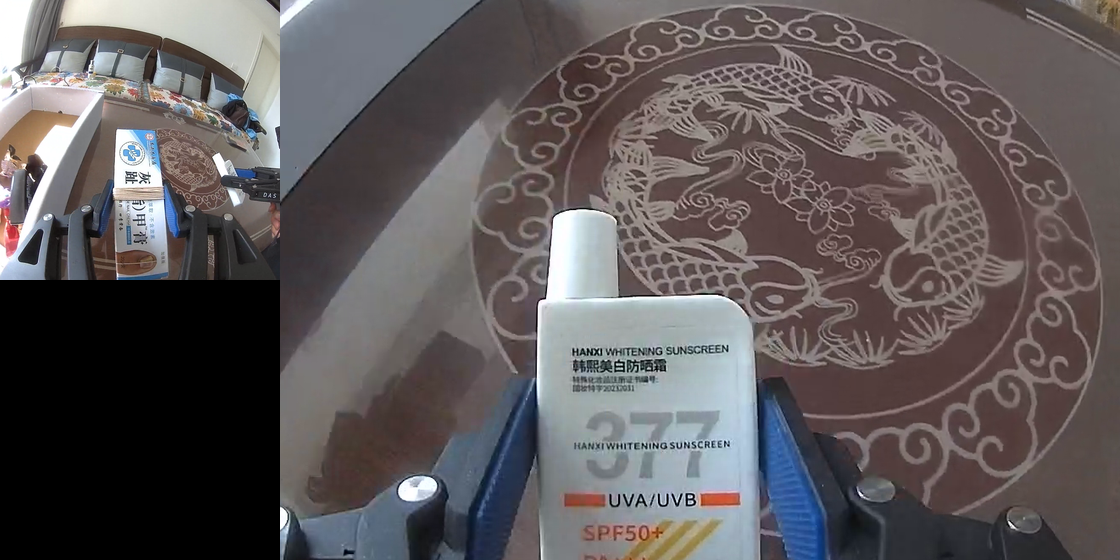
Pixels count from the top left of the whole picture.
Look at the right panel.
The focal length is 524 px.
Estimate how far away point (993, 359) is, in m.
0.20
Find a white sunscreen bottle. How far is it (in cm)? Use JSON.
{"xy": [648, 520], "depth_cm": 10.0}
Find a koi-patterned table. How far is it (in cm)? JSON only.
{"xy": [802, 146], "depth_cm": 27.4}
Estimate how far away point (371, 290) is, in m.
0.26
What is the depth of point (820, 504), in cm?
7.4
